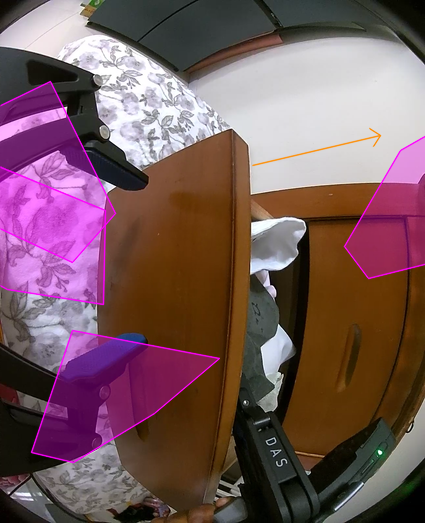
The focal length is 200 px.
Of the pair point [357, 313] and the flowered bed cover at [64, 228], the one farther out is the flowered bed cover at [64, 228].
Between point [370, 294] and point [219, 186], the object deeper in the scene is point [370, 294].
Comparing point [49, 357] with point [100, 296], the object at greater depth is point [49, 357].
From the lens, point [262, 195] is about 28.1cm away.
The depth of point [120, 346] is 9.2cm.
